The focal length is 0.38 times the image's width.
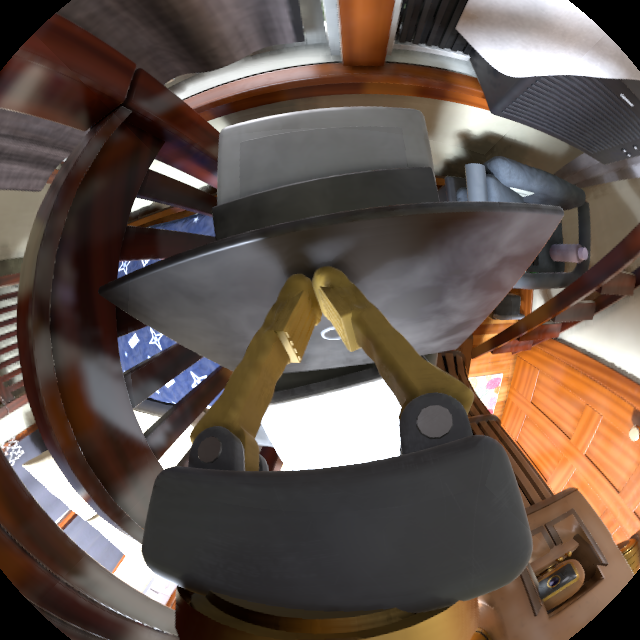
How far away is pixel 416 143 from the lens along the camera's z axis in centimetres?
25.3

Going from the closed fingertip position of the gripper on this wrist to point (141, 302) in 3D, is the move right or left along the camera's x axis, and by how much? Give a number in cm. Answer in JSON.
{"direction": "left", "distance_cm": 12.1}

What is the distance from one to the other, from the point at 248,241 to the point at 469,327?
0.735 ft

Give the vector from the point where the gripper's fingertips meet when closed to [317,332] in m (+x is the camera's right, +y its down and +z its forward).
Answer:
(-0.001, 0.026, 0.066)

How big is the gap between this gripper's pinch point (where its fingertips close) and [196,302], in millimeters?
79

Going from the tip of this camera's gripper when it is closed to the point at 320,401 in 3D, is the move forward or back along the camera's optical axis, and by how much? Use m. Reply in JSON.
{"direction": "forward", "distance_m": 0.173}

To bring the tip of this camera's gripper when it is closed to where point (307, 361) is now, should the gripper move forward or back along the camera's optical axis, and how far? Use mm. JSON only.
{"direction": "forward", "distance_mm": 141}

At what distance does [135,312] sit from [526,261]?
0.28 metres

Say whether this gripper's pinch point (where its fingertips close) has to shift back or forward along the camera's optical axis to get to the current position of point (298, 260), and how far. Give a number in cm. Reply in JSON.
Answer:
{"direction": "back", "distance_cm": 1.8}

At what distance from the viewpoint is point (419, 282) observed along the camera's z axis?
5.54 inches

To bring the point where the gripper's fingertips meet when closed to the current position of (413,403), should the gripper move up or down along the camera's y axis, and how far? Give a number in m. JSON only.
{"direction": "down", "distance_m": 0.038}

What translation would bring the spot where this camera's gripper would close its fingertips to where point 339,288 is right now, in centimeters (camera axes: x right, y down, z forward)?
(1.0, 0.2, -2.4)

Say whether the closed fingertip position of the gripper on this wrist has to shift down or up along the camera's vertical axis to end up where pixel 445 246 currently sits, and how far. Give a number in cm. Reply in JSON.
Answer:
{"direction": "up", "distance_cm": 2.2}

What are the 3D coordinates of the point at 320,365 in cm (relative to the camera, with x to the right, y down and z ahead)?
(0.1, 5.6, 29.6)

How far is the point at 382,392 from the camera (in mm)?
296

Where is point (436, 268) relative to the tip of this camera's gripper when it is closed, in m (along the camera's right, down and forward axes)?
(0.069, -0.014, -0.007)

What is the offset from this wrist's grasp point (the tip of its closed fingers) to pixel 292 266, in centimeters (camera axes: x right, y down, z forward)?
(-1.2, -1.1, -1.4)

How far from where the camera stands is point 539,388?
2.951ft

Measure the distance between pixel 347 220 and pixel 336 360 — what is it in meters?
0.20

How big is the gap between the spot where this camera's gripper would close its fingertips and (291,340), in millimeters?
42
